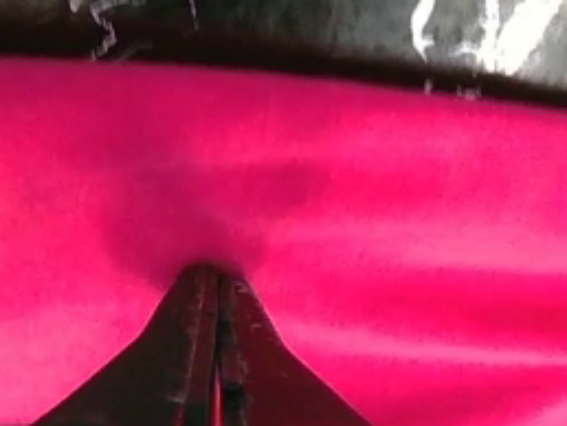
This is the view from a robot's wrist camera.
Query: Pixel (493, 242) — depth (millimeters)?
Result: 144 mm
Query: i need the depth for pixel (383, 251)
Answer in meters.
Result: 0.14 m
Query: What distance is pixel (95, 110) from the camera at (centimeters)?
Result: 12 cm
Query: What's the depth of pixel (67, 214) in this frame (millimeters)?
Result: 132 mm
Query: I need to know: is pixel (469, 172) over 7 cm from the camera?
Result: yes
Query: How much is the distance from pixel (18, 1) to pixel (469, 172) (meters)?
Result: 0.07 m
